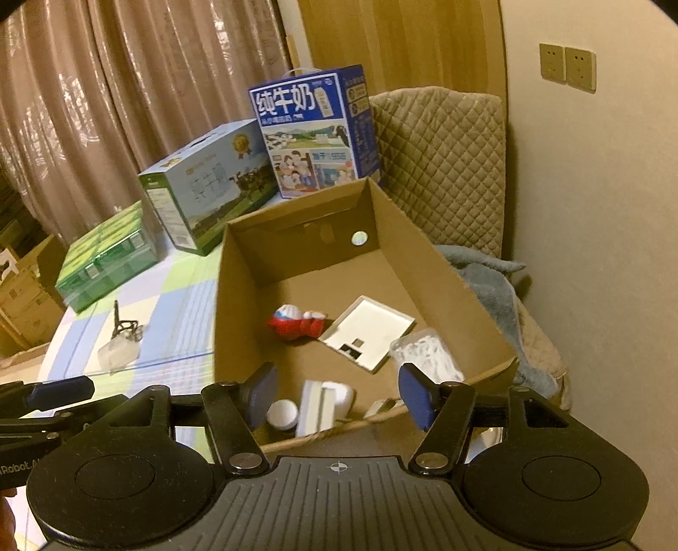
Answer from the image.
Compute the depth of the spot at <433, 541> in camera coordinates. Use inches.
Depth: 1.4 in.

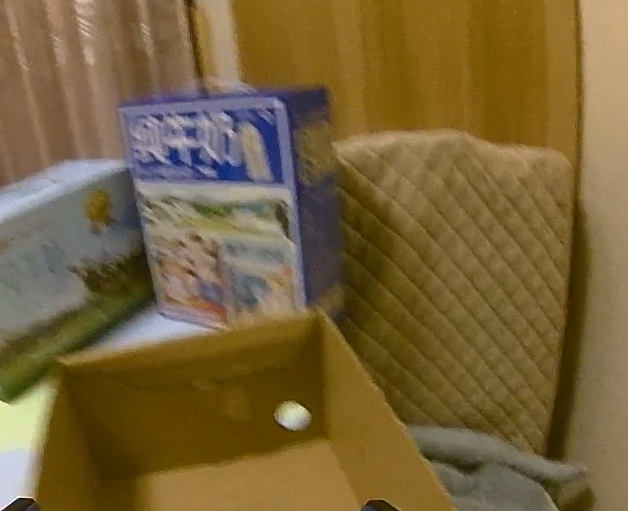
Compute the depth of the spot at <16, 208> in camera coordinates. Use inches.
Depth: 22.8 in.

